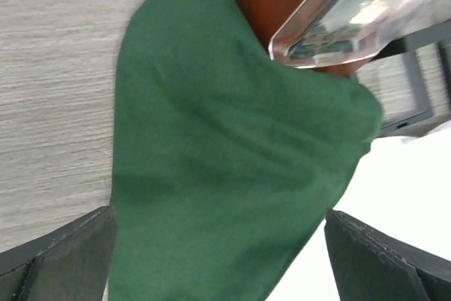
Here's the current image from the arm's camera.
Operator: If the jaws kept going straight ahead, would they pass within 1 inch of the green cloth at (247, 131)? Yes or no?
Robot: No
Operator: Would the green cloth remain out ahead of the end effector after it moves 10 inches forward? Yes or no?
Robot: No
